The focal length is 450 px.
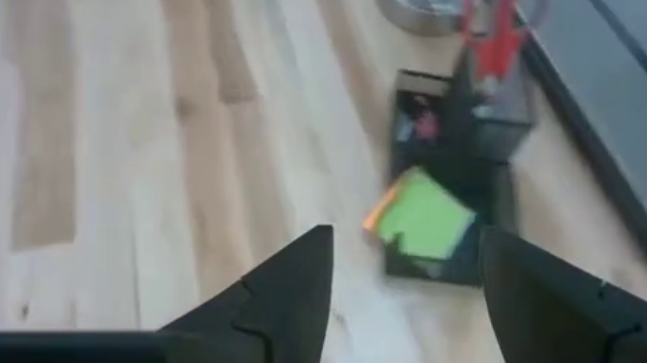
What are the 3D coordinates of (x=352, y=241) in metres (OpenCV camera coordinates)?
(0.027, 0.053, 0.403)

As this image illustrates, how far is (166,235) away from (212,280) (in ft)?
0.183

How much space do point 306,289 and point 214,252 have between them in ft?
1.065

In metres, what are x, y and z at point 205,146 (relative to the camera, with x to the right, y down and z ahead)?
(-0.110, -0.033, 0.436)

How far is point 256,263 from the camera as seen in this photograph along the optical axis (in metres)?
0.387

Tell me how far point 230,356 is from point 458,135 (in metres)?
0.381

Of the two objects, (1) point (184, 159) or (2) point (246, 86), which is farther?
(2) point (246, 86)

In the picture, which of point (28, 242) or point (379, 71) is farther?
point (379, 71)

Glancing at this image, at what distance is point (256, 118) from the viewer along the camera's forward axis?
0.456 m

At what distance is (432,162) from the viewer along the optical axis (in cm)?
42.1

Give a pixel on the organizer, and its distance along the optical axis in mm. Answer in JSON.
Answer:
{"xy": [454, 175], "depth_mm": 432}

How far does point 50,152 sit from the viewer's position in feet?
1.381

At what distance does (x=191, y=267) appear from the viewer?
0.381 metres

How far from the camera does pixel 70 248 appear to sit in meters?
0.382

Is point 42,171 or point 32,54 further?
point 32,54

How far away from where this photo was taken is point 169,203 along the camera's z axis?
40.6 centimetres

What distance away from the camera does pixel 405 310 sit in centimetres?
37.6

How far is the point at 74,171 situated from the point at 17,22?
0.653 ft
